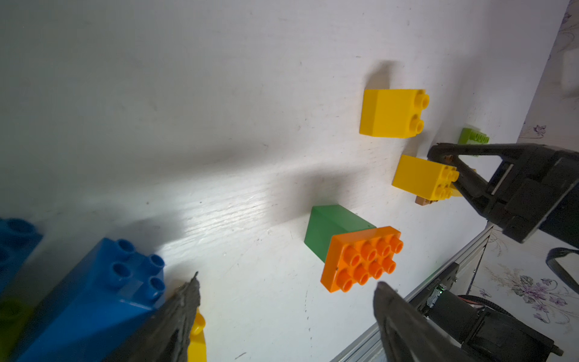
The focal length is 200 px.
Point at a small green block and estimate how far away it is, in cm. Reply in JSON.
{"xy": [329, 229], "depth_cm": 14.7}
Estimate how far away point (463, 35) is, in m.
0.200
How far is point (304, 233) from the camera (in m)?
0.165
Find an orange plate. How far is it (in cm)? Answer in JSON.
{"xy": [360, 260], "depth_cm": 12.0}
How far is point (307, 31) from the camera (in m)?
0.114
